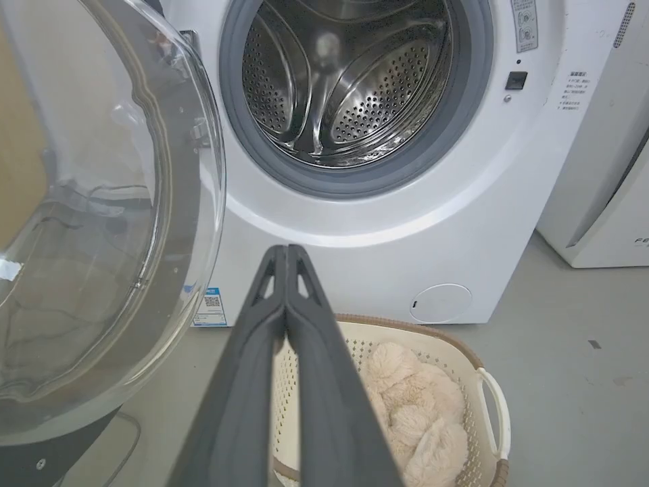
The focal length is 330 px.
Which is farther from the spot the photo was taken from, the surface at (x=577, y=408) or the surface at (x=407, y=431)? Probably the surface at (x=577, y=408).
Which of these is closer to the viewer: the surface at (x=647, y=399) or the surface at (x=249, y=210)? The surface at (x=249, y=210) is closer to the camera.
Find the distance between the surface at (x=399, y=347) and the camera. That's 50.8 cm.
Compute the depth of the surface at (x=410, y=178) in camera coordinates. Depth: 50.6 cm.
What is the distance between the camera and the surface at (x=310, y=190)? 50.6 cm, roughly.
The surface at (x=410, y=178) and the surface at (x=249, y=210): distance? They're about 24.9 cm apart.
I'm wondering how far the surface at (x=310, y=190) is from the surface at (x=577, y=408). Around 58.5 cm.
